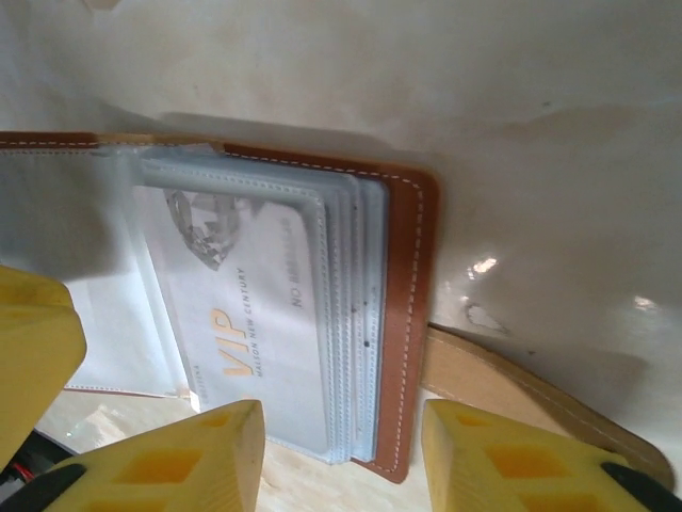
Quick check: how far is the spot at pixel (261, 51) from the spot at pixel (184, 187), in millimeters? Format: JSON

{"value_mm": 38}

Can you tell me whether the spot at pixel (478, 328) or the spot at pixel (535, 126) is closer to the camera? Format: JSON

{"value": "spot at pixel (535, 126)"}

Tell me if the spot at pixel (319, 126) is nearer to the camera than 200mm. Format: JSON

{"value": true}

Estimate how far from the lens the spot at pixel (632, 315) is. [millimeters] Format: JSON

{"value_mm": 85}

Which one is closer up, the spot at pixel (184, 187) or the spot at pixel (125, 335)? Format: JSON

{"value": "spot at pixel (184, 187)"}

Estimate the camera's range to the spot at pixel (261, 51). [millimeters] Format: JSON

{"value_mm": 96}

